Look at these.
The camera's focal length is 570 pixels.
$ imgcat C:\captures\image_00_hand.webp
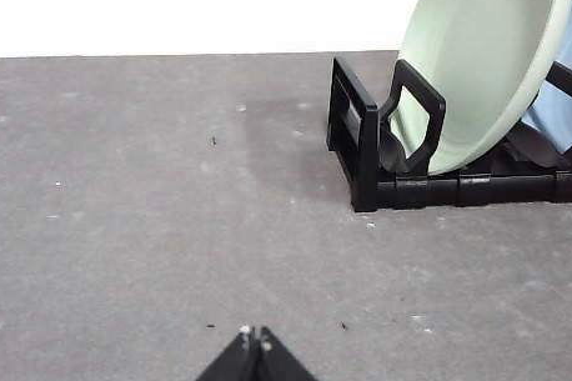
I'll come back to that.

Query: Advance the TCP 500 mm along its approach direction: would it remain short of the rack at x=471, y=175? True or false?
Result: False
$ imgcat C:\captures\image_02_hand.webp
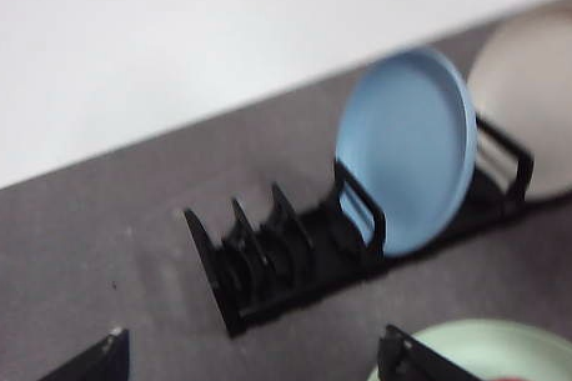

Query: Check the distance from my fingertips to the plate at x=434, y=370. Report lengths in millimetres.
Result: 43 mm
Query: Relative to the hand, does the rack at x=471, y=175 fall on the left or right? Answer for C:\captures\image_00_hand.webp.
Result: Right
